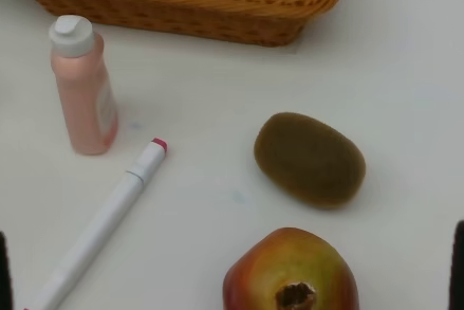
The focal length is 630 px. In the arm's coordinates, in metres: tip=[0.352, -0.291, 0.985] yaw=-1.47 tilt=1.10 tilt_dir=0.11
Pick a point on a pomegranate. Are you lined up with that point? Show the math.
Pomegranate: at (292, 290)
Where the gripper would land if it went straight down: below the image
Offset right in the image ≈ 0.033 m
Offset up in the image ≈ 0.083 m
Image right, in the arm's axes = (cos(yaw), sin(yaw)) = (cos(-1.47), sin(-1.47)) = (0.101, -0.995)
Image up, in the arm's axes = (-sin(yaw), cos(yaw)) = (0.995, 0.101)
Move = offset right × image right + offset up × image up = 0.033 × (0.101, -0.995) + 0.083 × (0.995, 0.101) = (0.086, -0.024) m
Goal = tip + move = (0.352, -0.291) + (0.086, -0.024) = (0.438, -0.315) m
Length of the move = √(0.086² + (-0.024)²) = 0.089 m
Lined up (within 0.02 m)? 0.089 ≥ 0.02, so no
